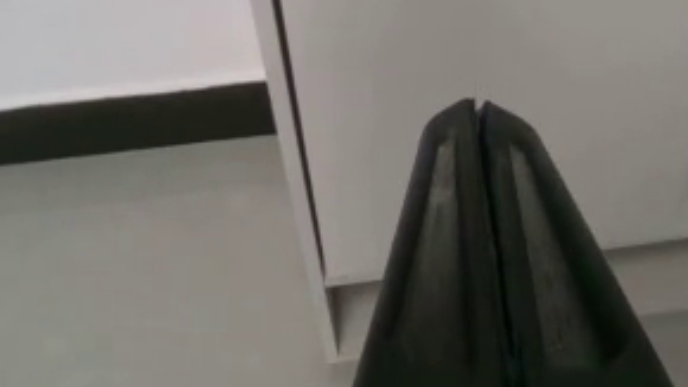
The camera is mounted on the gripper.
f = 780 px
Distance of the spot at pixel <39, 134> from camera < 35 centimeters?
No
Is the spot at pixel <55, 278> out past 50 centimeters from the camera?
Yes
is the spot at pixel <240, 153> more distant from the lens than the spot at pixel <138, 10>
Yes
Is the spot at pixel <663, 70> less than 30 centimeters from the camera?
No
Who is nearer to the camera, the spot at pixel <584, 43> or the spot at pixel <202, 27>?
spot at pixel <584, 43>
